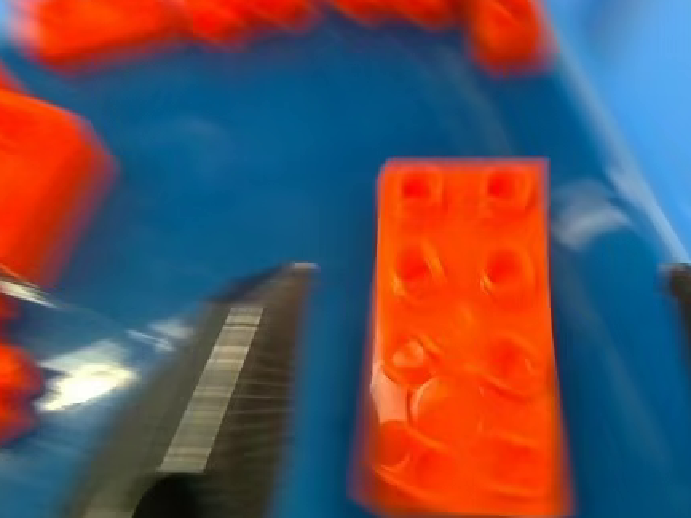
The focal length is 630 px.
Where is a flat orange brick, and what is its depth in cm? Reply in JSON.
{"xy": [465, 337], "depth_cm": 10.8}
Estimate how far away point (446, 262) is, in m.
0.11
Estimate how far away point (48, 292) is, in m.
0.13
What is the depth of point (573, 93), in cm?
16.5
